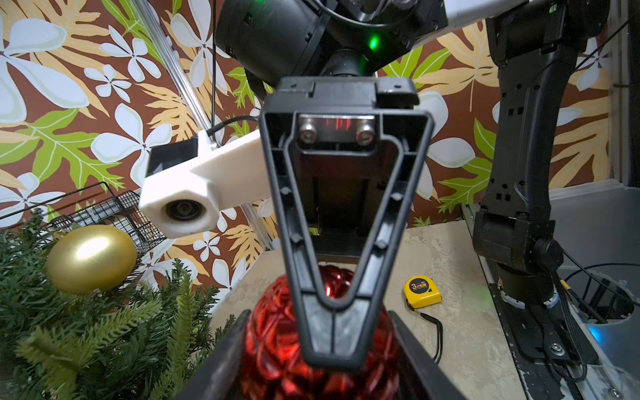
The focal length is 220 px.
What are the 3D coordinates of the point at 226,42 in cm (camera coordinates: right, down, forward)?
(-5.6, -8.8, 13.5)

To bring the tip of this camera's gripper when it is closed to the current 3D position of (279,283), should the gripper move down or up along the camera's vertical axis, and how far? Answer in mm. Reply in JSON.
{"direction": "up", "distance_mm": 23}

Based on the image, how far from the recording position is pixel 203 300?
257 mm

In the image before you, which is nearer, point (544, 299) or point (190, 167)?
point (190, 167)

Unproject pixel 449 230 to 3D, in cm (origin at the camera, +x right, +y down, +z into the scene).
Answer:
(33.0, 7.6, 56.5)

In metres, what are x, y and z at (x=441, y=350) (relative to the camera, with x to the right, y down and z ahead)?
(0.184, 0.214, 0.337)

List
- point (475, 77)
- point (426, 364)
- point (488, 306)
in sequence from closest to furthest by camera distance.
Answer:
1. point (426, 364)
2. point (488, 306)
3. point (475, 77)

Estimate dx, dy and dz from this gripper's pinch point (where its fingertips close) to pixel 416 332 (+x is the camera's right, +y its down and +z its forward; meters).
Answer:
(0.165, 0.162, 0.284)

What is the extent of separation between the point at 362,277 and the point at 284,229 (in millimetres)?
26

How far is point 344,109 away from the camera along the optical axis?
0.082 m

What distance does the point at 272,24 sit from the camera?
12.9cm

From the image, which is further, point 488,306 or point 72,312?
point 488,306

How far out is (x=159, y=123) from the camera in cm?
70.1

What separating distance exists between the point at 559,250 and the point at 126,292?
0.498 metres

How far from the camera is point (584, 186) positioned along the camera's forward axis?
49.9 centimetres

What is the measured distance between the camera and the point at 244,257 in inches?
34.41

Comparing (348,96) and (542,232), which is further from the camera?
(542,232)

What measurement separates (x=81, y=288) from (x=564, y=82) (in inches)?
20.45

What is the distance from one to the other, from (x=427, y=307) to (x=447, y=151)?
14.55 inches

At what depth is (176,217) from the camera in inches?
4.82

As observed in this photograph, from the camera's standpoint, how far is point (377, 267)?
2.46 inches

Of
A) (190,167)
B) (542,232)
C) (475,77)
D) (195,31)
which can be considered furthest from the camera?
(195,31)

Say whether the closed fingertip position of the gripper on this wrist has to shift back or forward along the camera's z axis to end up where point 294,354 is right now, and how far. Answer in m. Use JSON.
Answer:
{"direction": "back", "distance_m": 0.035}

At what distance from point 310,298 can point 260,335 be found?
2.1 cm

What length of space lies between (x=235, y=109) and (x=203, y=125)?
150 mm

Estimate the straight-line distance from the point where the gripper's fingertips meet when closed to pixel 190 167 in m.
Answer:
0.098

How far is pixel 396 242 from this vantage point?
6.4 cm
